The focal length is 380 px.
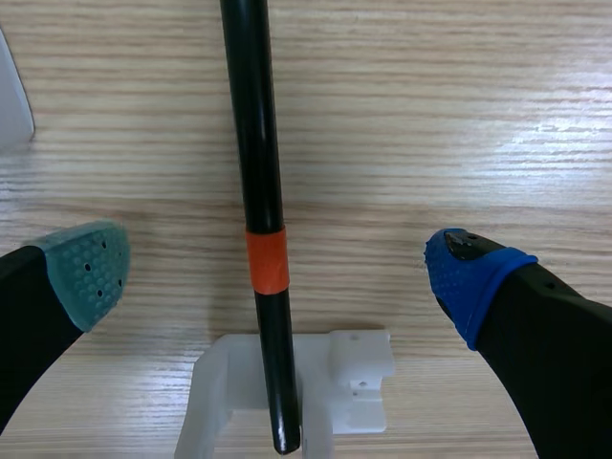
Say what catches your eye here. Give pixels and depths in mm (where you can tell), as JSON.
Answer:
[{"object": "black charging rod", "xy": [256, 143], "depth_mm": 100}, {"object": "orange band", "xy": [266, 261]}, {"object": "white stand", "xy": [356, 382], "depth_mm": 159}]

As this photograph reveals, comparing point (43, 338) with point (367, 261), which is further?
point (367, 261)

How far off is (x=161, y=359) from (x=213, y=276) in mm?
59

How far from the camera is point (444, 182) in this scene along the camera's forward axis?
141 mm

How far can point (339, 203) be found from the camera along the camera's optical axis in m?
0.144

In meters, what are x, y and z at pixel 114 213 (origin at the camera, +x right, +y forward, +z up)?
(-0.075, 0.141, 0.005)

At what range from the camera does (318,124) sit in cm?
12.8

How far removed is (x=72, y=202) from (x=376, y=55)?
0.395ft

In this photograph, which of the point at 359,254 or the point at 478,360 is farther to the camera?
the point at 478,360

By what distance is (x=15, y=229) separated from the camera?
14.3cm

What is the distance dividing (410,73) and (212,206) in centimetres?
8.4

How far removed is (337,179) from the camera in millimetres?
139

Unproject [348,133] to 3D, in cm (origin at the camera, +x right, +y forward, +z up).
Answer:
(1.3, 13.0, 3.3)

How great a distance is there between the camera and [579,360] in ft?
0.207

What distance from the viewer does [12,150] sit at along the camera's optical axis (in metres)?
0.128

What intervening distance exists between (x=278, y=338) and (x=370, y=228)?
55 mm

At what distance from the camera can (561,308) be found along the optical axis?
67mm

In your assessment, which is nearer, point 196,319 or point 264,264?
point 264,264
